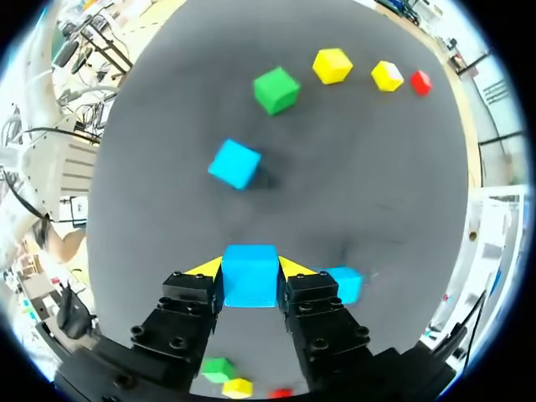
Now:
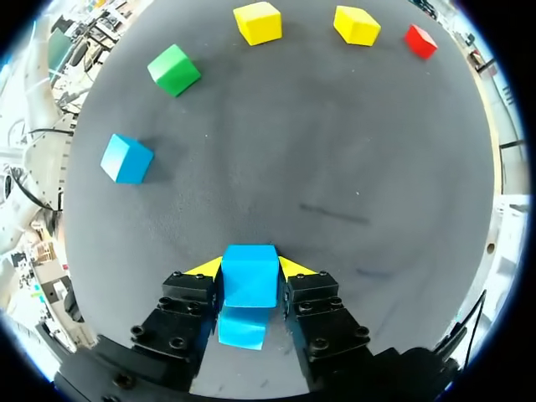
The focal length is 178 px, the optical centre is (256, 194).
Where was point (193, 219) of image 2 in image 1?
[301, 216]
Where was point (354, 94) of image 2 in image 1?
[387, 131]
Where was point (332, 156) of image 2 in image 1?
[379, 171]
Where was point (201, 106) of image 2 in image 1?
[299, 129]
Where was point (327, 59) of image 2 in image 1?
[372, 103]
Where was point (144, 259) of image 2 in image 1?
hidden
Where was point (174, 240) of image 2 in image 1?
[283, 236]
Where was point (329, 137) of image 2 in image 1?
[377, 160]
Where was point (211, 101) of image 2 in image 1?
[306, 126]
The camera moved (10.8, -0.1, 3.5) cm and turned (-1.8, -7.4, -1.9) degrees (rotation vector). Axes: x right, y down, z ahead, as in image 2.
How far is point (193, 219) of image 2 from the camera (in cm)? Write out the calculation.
Same point in image 1: (301, 216)
Lens distortion: small
Without the rotation = (301, 216) rotated by (1.8, 7.4, 1.9) degrees = (326, 213)
Shift in x = 326 − 193 = 133 px
Pixels from centre = 326 − 256 = 70 px
Depth = (focal length × move right − pixels from centre × move ahead) / shift = (178 × 10.8 − 70 × 3.5) / 133 = (1922.4 − 245) / 133 = 1677.4 / 133 = 12.6 cm
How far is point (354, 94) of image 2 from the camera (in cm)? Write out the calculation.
Same point in image 1: (387, 131)
Lens distortion: too large to triangulate
Depth by eye ≈ 10.3 cm
